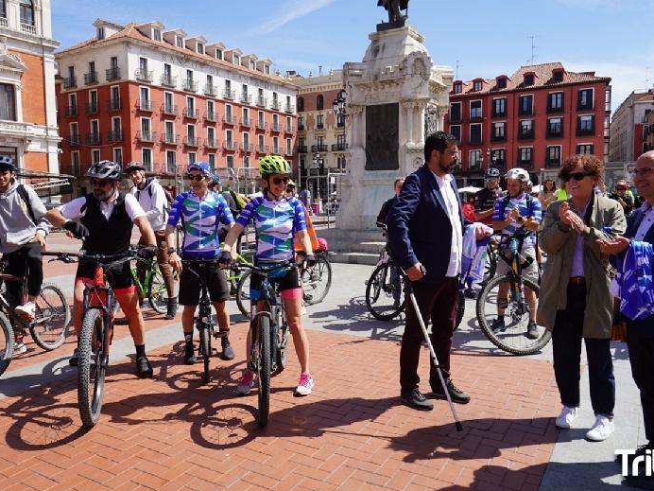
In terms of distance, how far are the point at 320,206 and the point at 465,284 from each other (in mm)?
37435

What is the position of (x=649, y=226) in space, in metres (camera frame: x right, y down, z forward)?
(1.94, -0.11, 3.25)

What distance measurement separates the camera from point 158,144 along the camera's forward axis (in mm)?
48054

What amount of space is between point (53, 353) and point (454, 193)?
471cm

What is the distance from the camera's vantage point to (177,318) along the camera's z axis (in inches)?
300

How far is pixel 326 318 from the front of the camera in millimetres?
7563

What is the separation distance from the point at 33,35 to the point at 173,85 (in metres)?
14.1

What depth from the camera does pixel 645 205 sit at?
11.1ft

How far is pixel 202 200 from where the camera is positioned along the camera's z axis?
574cm

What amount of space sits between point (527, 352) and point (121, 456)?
4.19 meters

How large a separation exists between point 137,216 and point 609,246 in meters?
3.75

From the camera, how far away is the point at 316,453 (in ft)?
12.0

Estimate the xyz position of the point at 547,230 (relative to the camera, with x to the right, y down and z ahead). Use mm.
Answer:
(1602, -110, 3906)

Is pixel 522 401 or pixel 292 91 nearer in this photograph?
pixel 522 401

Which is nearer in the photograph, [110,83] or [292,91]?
[110,83]

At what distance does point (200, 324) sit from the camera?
5.11m

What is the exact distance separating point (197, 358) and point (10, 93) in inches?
1486

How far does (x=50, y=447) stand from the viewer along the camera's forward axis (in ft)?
12.3

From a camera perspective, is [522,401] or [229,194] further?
[229,194]

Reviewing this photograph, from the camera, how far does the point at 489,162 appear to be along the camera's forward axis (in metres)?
59.4

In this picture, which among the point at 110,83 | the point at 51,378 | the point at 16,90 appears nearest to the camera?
the point at 51,378

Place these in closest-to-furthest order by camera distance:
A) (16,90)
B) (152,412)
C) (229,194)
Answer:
(152,412) → (229,194) → (16,90)

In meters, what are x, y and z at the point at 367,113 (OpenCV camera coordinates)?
(1.02, -3.36, 13.63)
